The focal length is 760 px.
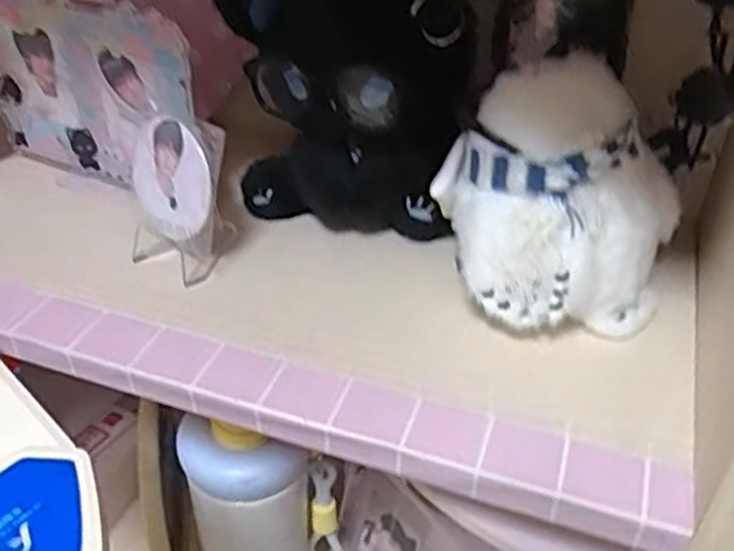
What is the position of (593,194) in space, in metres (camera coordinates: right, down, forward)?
(0.091, -0.032, 0.306)

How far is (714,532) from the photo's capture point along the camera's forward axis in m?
0.255

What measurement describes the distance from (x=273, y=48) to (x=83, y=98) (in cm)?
10.6

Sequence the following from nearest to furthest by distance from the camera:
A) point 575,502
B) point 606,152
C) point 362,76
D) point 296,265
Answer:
point 575,502, point 606,152, point 362,76, point 296,265

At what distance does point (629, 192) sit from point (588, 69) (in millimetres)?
55

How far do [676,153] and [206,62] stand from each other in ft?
0.912

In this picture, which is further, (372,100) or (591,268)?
(372,100)

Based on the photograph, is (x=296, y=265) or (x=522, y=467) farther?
(x=296, y=265)

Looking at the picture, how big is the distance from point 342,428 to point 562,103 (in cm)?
15.8

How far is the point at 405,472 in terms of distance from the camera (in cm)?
29.5

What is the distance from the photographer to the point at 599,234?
12.23 inches

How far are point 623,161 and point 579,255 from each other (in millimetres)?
42

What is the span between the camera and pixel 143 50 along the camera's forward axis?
36.9cm

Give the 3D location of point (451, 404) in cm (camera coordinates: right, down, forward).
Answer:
(3.5, 5.2, 31.0)

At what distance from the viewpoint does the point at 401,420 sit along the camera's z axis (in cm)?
30.0

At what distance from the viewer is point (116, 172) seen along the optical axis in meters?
0.427

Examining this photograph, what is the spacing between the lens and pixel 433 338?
34.5 cm

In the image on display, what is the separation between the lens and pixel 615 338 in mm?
341

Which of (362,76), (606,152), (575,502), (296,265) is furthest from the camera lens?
(296,265)

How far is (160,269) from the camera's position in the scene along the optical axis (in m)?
0.376

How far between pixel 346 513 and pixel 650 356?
33.4 centimetres

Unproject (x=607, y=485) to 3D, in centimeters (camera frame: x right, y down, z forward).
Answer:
(8.7, 7.6, 27.7)

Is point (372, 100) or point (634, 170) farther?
point (372, 100)
